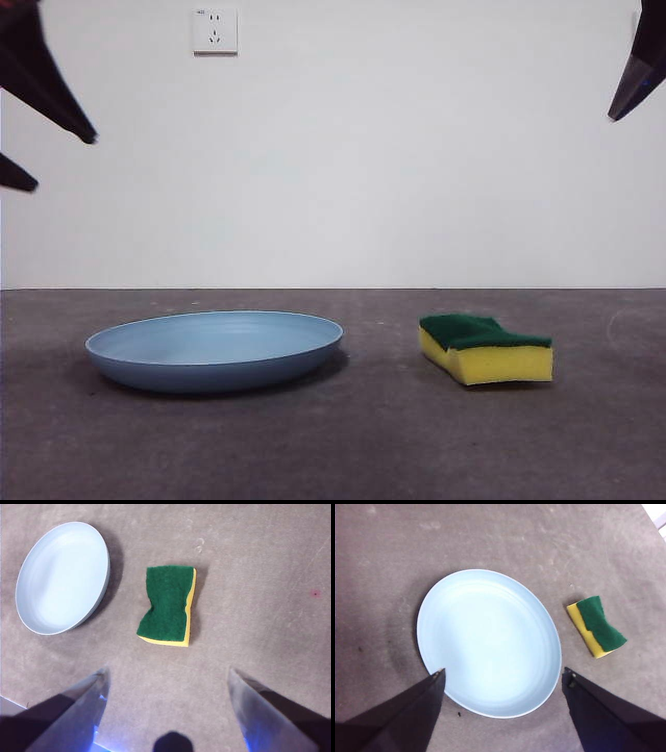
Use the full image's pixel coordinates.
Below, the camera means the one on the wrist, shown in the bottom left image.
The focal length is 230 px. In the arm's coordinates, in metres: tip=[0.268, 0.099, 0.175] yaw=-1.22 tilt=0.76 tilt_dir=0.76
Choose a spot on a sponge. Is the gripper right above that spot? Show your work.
Sponge: pixel (168, 606)
Where the gripper would land: (217, 688)
Offset right in the picture ≈ -0.051 m
Offset up in the picture ≈ 0.100 m
Picture right, in the arm's axes = (cos(yaw), sin(yaw)) = (cos(-1.22), sin(-1.22)) = (0.344, -0.939)
Picture up, in the arm's axes = (-sin(yaw), cos(yaw)) = (0.939, 0.344)
Move = offset right * picture right + offset up * picture up = -0.051 * (0.344, -0.939) + 0.100 * (0.939, 0.344) = (0.076, 0.082) m
Goal = tip + move = (0.268, 0.099) + (0.076, 0.082) = (0.344, 0.181) m
Distance to move = sqrt(0.076^2 + 0.082^2) = 0.112 m
Lined up (within 0.02 m)? 0.112 >= 0.02, so no
